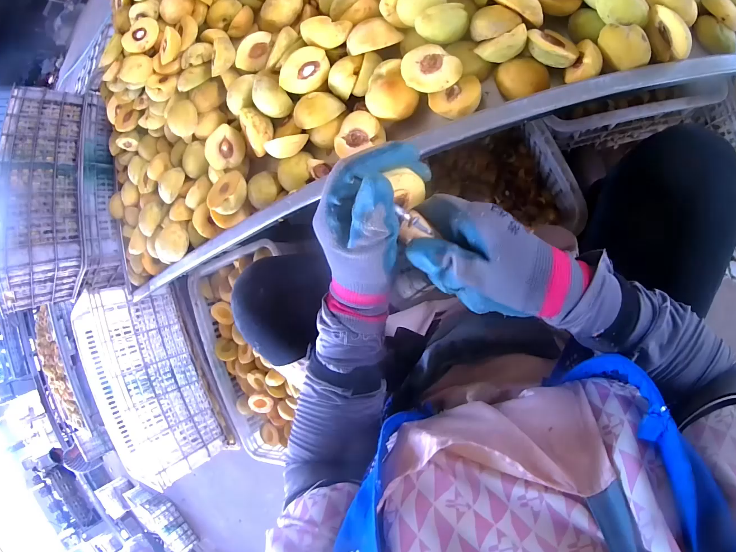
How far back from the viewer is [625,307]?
205mm

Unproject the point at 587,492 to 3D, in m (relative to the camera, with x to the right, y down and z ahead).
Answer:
(0.126, 0.134, 0.145)

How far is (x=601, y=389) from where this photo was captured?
0.695ft

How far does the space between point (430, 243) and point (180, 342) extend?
87.6 centimetres

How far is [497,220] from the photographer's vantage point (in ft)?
0.704

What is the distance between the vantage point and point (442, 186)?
68.9cm

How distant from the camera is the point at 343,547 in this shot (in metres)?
0.185

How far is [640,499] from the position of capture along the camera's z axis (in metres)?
0.110

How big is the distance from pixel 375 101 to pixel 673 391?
1.353 feet

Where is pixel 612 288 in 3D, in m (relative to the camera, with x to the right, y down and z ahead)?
(0.177, 0.010, 0.205)

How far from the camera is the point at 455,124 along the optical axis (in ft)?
1.038

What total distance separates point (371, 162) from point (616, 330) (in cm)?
22.2

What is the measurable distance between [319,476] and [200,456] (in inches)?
26.30

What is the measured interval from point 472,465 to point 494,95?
1.197 feet

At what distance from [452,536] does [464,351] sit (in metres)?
0.225

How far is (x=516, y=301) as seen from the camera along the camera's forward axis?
21.5cm

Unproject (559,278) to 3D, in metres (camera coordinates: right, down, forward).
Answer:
(0.127, 0.002, 0.205)

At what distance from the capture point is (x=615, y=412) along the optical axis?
181 mm
